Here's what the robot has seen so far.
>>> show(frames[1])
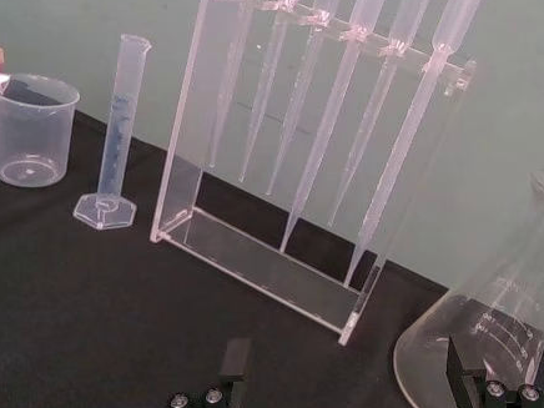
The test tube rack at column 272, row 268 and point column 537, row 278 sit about 7 in from each other.
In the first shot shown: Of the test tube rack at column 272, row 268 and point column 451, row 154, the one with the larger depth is point column 451, row 154.
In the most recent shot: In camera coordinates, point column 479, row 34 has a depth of 21 in.
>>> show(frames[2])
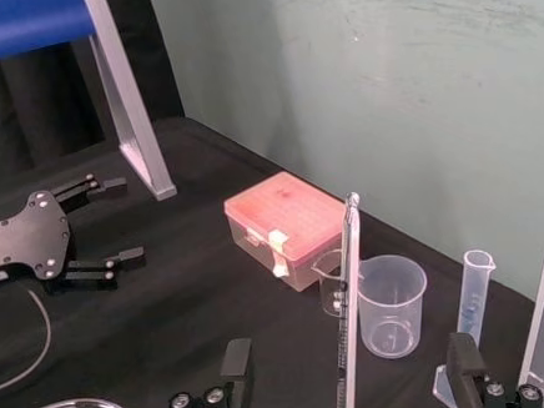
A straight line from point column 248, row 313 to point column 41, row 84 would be 32 in long.
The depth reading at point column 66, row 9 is 21 in.
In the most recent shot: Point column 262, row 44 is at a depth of 42 in.
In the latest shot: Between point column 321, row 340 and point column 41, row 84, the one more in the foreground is point column 321, row 340.
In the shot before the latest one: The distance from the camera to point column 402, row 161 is 11 in.
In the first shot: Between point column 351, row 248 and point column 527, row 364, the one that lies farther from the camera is point column 351, row 248.
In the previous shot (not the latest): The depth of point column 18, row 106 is 13 in.
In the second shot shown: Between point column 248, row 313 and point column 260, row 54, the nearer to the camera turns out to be point column 248, row 313.
